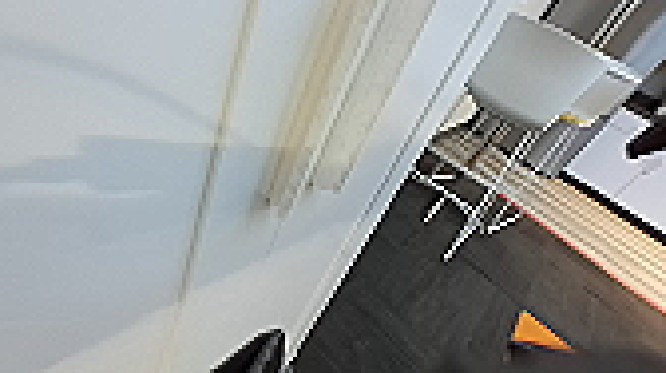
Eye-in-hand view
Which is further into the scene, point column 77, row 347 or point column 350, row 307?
Point column 350, row 307
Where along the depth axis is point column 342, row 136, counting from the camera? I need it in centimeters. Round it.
~33 cm
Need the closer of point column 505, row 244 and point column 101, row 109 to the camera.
Point column 101, row 109
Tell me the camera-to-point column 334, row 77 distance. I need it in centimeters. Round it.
~25 cm
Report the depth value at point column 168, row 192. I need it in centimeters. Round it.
~25 cm
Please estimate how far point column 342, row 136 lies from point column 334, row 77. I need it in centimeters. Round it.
~9 cm
